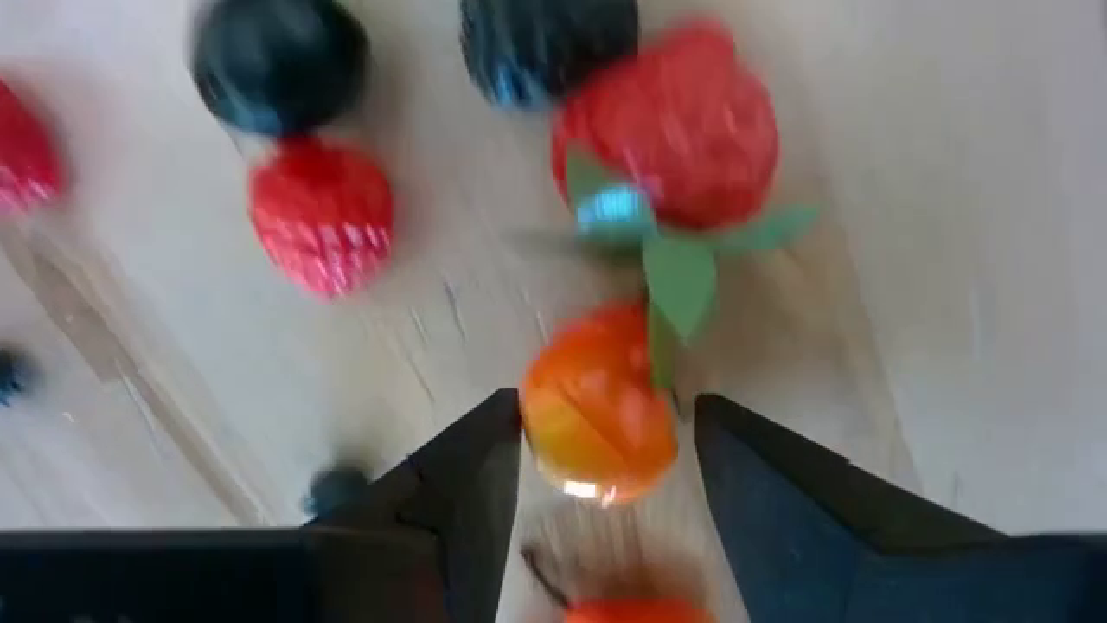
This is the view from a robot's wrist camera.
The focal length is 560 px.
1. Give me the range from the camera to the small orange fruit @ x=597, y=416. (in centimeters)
9.0 cm
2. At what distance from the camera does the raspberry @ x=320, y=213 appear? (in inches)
3.4 in
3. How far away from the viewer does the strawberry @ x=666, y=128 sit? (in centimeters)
7.2 cm
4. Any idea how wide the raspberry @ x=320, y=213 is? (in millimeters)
22 mm
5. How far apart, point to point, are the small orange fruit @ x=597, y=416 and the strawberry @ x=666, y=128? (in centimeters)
4.5 cm
